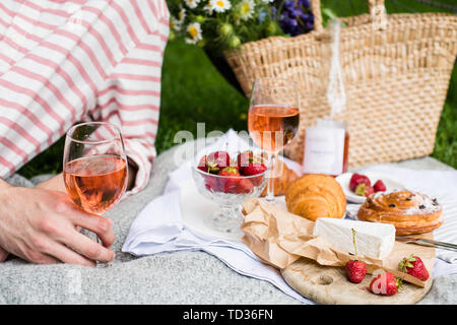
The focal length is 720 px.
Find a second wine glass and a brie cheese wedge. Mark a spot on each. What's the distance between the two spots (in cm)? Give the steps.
Second wine glass: at (273, 119), depth ≈ 108.7 cm
Brie cheese wedge: at (364, 236), depth ≈ 97.0 cm
Gap in the image plane ≈ 20.0 cm
Depth gap = 108.7 - 97.0 = 11.7 cm
Total distance = √(gap in the image plane² + depth gap²) = √(20.0² + 11.7²) = 23.2 cm
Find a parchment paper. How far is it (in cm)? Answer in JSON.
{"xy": [300, 242], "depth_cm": 99.9}
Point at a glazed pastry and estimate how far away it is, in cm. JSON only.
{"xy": [402, 211], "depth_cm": 106.7}
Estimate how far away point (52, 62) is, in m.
1.166
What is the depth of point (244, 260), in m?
1.015
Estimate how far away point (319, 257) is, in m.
0.969
